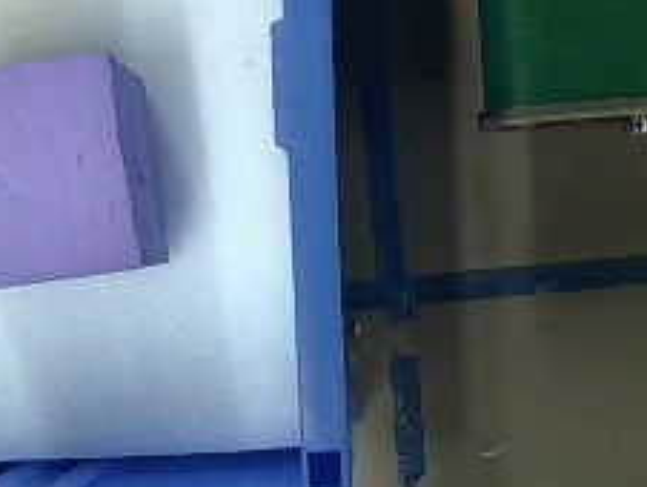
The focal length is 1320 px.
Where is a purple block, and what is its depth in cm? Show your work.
Position in the image: (30, 156)
Opposite edges: (20, 67), (50, 279)
Size in pixels = √((50 − 20)² + (279 − 67)²) = 214 px
Actual size ≈ 5.9 cm
Distance from the camera = focal length × actual size ÷ size in pixels = 1320 × 5.9 ÷ 214 = 36.4 cm
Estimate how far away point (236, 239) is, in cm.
42.8
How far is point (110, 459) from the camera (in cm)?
44.0
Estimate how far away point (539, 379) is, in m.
0.466
